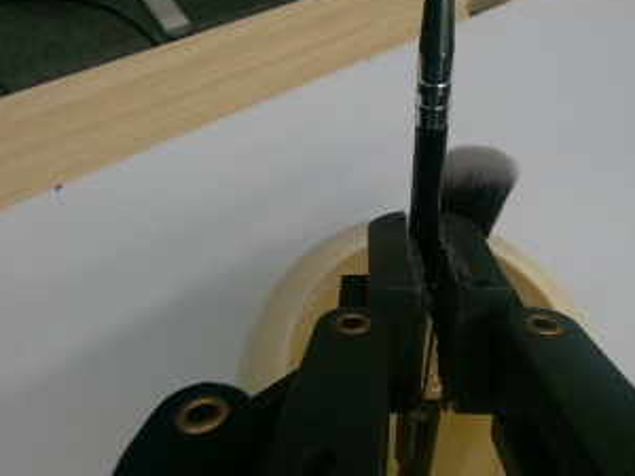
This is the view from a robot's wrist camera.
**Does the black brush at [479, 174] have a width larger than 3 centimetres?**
Nope.

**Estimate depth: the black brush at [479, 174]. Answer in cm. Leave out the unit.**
9.4

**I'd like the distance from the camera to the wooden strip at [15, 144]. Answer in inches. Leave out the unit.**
10.5

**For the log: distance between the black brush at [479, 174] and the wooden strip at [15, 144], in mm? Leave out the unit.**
293

